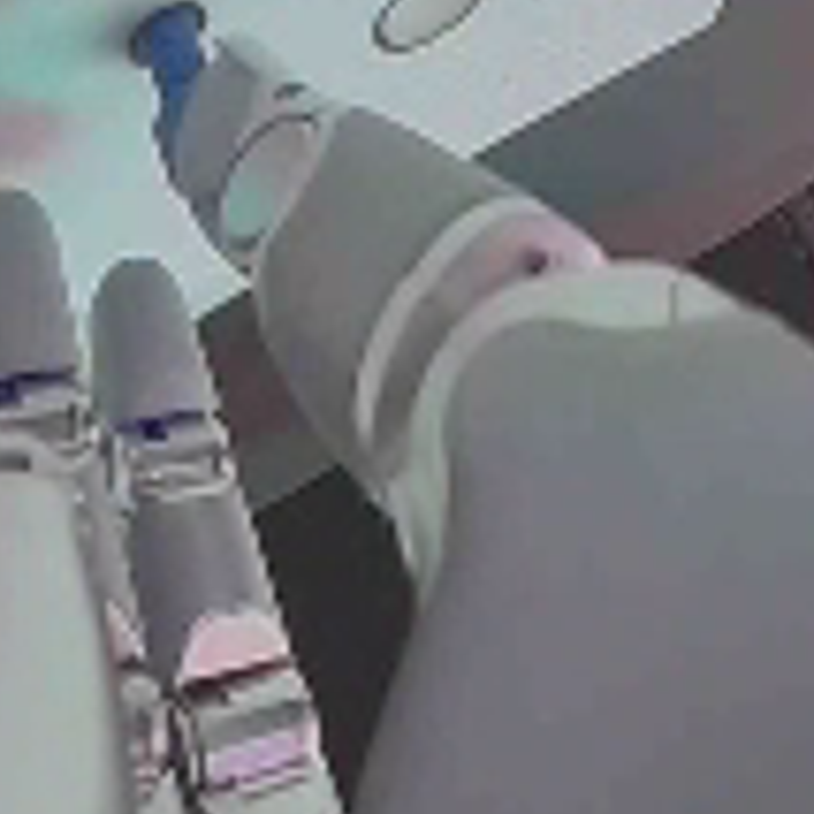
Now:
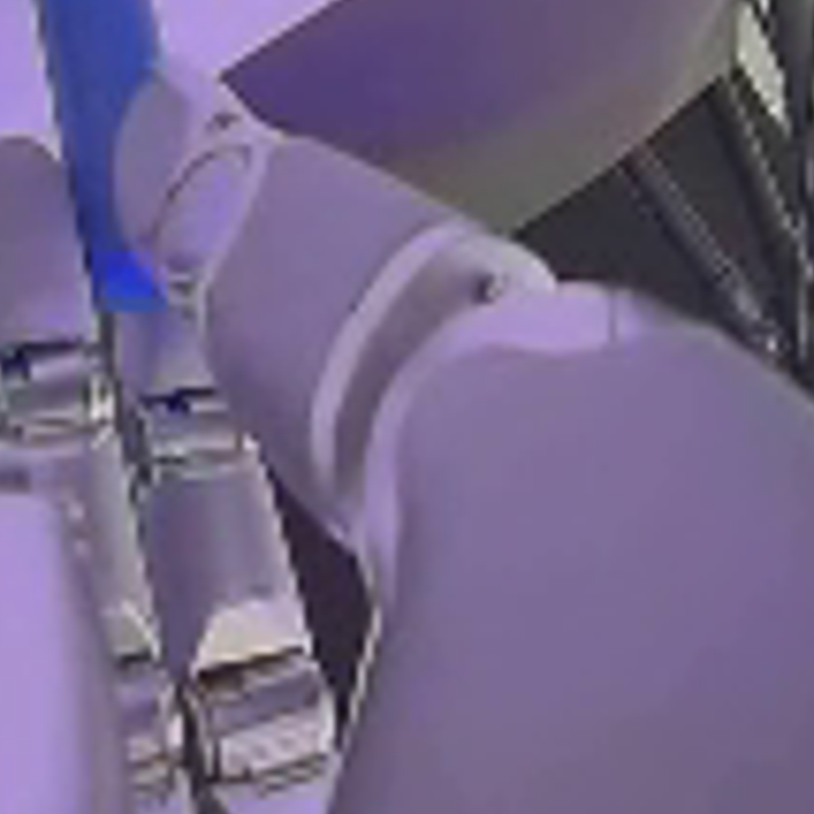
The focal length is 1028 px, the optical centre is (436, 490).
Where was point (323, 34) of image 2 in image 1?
[563, 122]
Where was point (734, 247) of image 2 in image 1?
out of view
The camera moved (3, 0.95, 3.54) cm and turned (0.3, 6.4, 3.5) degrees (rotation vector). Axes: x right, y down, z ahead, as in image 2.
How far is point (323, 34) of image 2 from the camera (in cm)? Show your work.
Same point in image 1: (563, 122)
Lens distortion: too large to triangulate
Depth ≈ 26.1 cm
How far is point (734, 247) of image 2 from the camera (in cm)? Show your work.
Same point in image 1: out of view, so can't triangulate
Depth ≈ 73.4 cm
